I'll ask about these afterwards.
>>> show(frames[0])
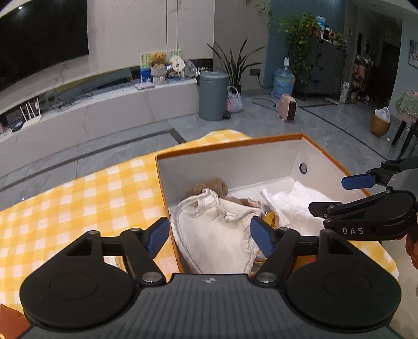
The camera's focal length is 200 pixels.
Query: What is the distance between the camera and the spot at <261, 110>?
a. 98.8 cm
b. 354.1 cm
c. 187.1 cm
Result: c
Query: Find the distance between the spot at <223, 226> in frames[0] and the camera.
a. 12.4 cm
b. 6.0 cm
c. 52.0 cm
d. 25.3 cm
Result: d
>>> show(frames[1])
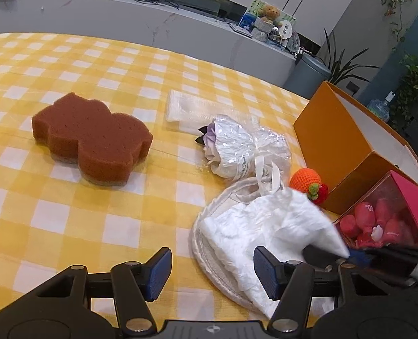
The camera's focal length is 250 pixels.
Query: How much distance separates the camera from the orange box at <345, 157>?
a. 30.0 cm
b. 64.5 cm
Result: a
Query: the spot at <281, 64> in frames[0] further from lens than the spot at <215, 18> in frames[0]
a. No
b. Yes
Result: b
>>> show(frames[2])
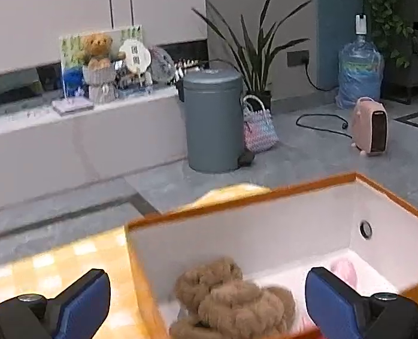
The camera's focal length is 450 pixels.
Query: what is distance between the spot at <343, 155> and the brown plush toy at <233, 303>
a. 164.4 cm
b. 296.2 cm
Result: a
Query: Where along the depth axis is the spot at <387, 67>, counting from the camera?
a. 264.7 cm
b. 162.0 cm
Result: a
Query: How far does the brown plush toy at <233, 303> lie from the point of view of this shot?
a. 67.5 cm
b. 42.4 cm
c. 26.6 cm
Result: b
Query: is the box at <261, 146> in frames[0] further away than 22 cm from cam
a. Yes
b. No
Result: a
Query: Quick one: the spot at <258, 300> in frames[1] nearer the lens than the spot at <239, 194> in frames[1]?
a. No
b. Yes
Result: b
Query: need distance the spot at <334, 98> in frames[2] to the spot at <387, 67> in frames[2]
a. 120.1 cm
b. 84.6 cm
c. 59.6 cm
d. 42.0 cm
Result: d
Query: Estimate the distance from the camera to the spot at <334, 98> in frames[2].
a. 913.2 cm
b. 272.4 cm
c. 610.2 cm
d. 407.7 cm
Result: b
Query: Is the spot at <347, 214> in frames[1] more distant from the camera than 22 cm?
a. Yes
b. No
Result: a
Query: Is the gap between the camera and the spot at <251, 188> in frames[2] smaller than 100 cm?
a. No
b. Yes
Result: b
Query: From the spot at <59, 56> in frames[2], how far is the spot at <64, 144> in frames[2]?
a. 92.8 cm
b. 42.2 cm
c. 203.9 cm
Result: b
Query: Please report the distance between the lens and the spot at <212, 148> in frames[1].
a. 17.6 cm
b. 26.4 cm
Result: b
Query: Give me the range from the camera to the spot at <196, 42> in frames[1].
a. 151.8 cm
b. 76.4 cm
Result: a
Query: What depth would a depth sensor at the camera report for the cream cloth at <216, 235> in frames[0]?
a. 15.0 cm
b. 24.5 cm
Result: b
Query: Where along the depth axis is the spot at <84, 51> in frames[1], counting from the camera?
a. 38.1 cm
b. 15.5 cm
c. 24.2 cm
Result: a
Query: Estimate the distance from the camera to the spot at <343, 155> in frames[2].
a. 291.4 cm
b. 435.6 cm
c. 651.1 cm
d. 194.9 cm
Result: d
